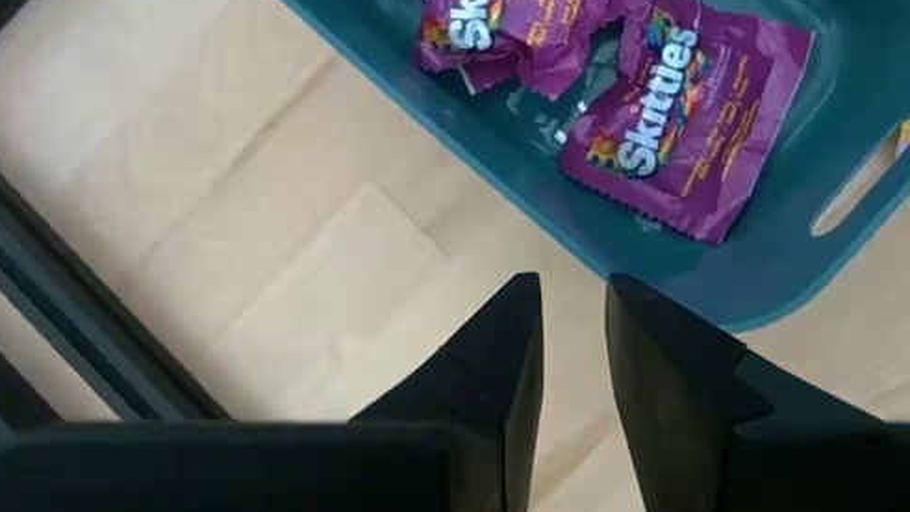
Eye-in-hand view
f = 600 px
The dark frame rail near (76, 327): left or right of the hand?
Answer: left
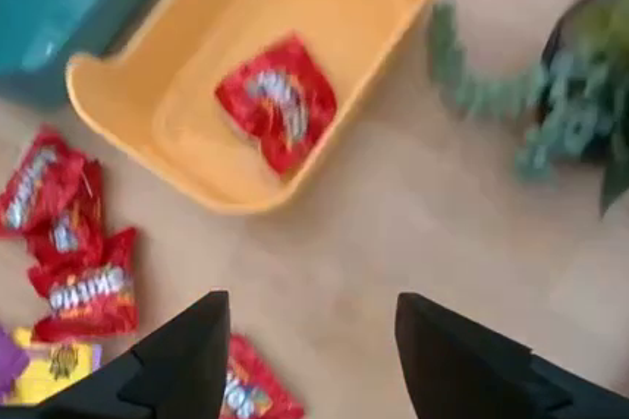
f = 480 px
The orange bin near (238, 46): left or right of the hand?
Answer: left
